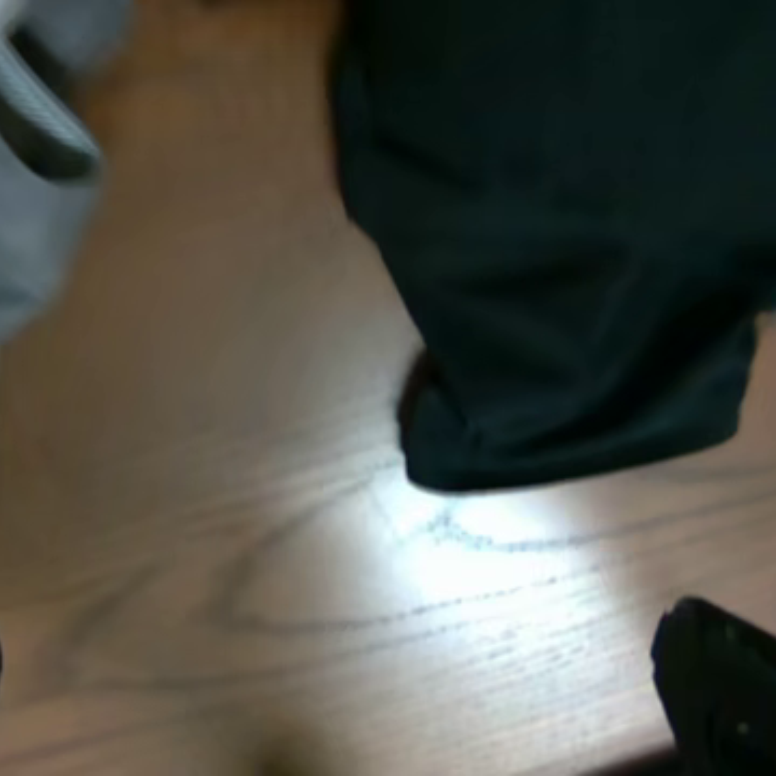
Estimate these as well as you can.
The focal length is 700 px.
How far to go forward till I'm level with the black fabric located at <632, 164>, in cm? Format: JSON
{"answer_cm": 22.1}
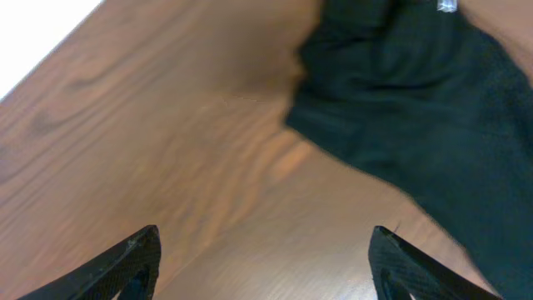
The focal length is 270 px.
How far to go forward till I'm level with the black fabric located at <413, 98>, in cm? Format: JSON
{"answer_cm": 19.4}
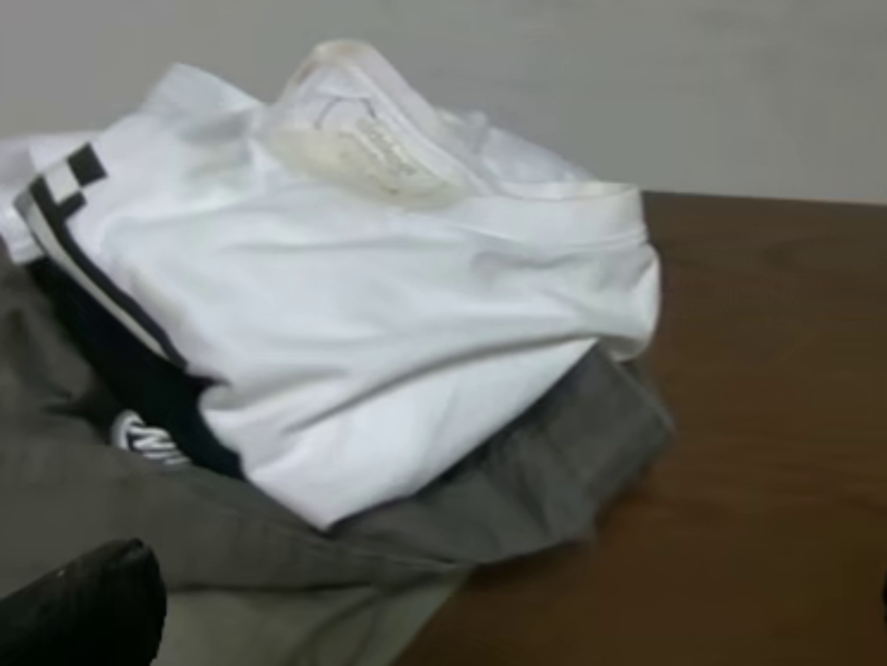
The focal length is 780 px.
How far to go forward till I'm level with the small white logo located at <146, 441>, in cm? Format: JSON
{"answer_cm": 12.9}
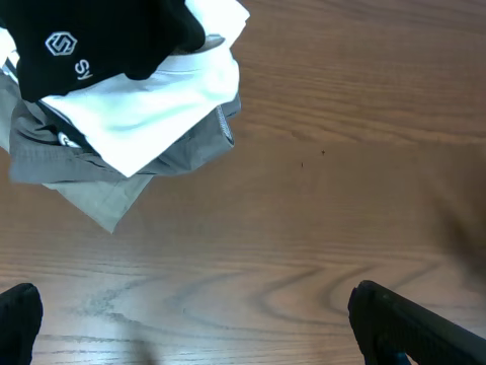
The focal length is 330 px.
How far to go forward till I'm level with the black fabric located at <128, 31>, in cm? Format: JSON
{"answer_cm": 22.4}
